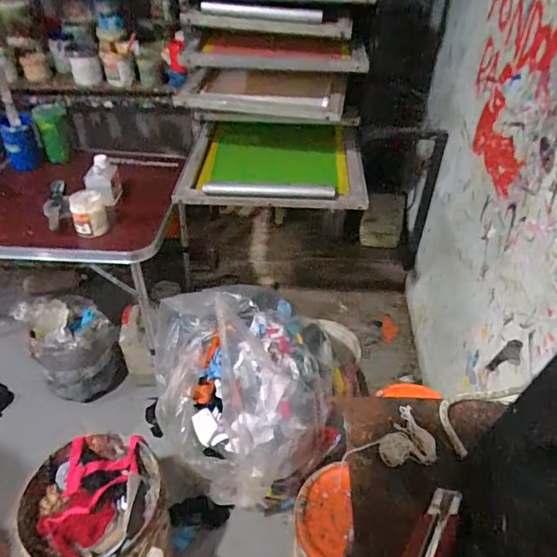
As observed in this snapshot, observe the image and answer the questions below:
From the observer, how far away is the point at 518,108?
1.128 metres

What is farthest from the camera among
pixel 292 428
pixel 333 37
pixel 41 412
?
pixel 41 412

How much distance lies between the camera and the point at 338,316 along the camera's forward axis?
2086mm

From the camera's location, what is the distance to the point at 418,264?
201.1cm

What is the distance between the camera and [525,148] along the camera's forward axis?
1044 mm

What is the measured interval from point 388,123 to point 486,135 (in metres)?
0.535

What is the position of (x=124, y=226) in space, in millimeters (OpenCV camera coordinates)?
(-466, -159, 1428)

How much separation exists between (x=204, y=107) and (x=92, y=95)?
1.928 feet

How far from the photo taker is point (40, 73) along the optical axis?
66.56 inches

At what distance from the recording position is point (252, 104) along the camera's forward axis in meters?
1.335

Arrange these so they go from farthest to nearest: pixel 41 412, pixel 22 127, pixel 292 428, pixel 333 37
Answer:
pixel 41 412 > pixel 22 127 > pixel 292 428 > pixel 333 37

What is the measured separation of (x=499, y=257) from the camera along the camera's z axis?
1.147 m

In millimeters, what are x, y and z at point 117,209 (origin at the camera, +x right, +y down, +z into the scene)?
(-484, -207, 1416)

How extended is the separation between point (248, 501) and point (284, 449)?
22.0 centimetres

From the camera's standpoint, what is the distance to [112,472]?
3.869 ft

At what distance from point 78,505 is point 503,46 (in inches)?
62.92

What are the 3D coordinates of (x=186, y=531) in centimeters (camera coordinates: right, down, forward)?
(-25.5, 70.7, 133.0)

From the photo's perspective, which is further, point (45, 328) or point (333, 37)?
point (45, 328)

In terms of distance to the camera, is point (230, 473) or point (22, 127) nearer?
point (230, 473)

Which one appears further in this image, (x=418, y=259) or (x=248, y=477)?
(x=418, y=259)

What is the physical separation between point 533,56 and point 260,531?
1.438 m

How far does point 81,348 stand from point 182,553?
0.658 meters

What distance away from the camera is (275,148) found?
1.594 m
